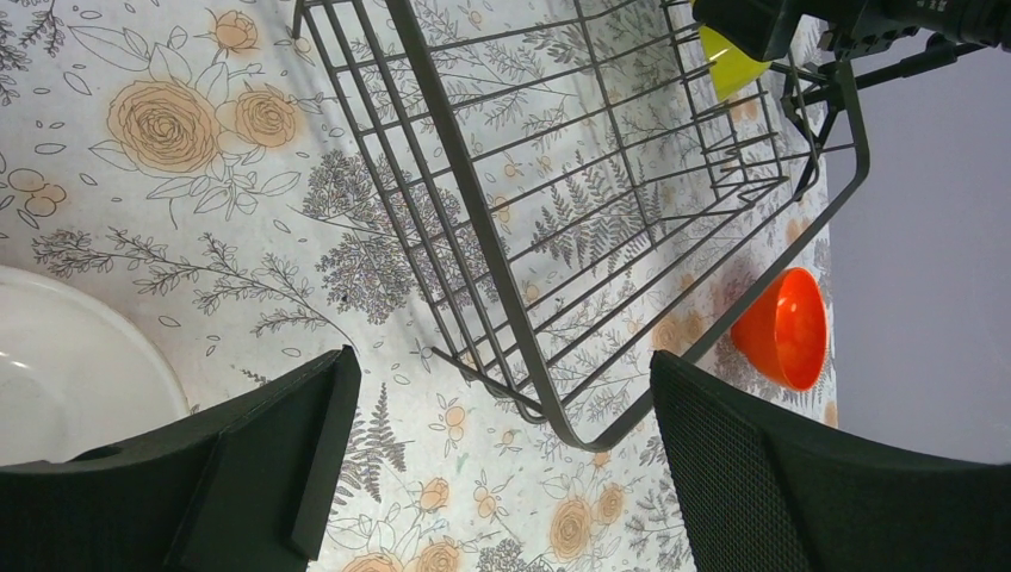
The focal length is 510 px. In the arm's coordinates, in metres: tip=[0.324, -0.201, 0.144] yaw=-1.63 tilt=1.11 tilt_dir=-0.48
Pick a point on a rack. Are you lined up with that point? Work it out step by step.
Rack: pixel (566, 247)
Where the gripper would land if lowered vertically: (331, 348)
Error right in the picture: about 0.164 m
Error up in the picture: about 0.069 m
Picture right, in the arm's axes = (cos(yaw), sin(yaw)) = (cos(-1.63), sin(-1.63)) = (-0.059, -0.998)
Picture up, in the arm's axes = (-sin(yaw), cos(yaw)) = (0.998, -0.059)
Move = error right * picture right + error up * picture up = 0.164 * (-0.059, -0.998) + 0.069 * (0.998, -0.059) = (0.059, -0.168) m
Goal = tip + move = (0.324, -0.201) + (0.059, -0.168) = (0.383, -0.369) m
Length of the move = sqrt(0.059^2 + (-0.168)^2) = 0.178 m
Lined up (within 0.02 m)? 0.178 >= 0.02, so no
